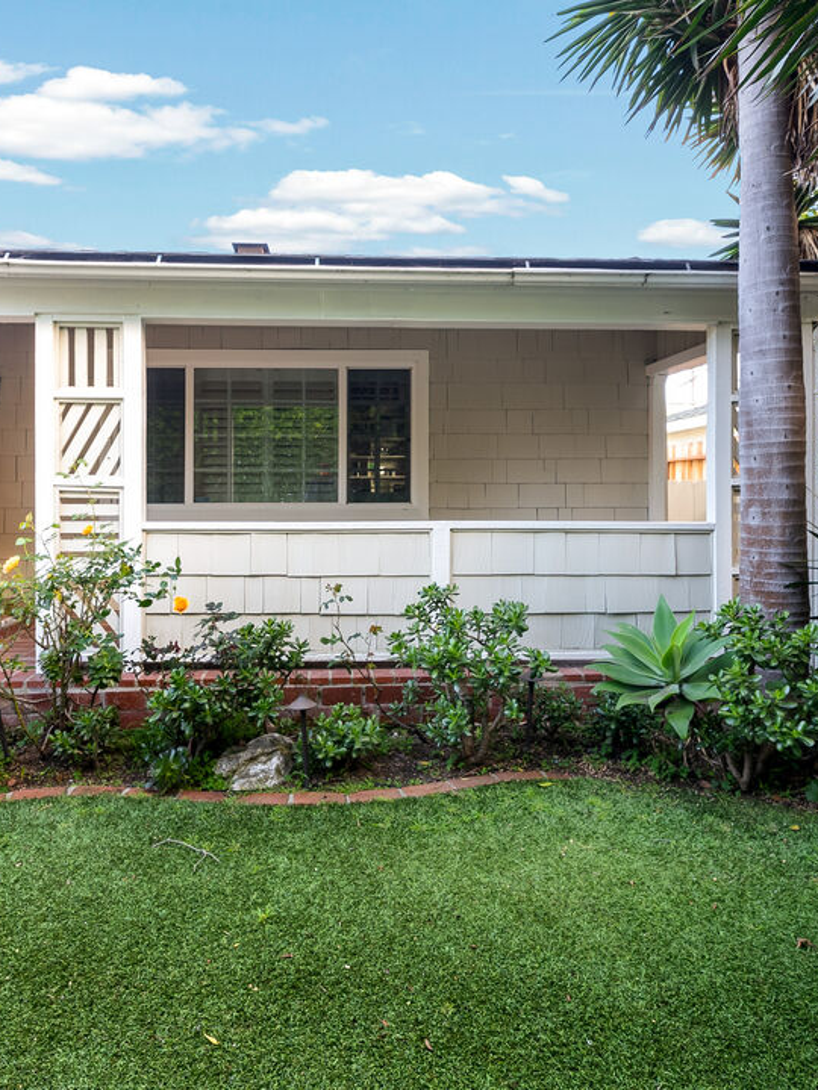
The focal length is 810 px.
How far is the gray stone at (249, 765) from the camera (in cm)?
368.0
